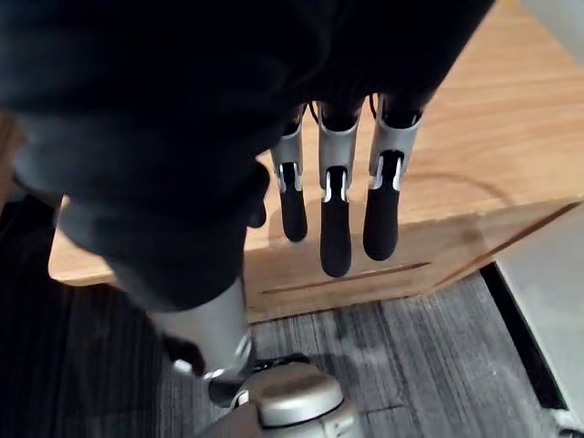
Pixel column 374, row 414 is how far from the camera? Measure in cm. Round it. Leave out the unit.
59

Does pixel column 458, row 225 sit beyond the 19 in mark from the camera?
No.

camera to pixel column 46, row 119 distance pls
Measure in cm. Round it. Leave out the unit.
5

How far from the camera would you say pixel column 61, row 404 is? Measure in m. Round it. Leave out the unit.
0.61

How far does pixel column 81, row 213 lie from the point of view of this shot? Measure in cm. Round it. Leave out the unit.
6

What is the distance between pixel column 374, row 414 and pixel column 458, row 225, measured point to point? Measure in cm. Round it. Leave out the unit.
54

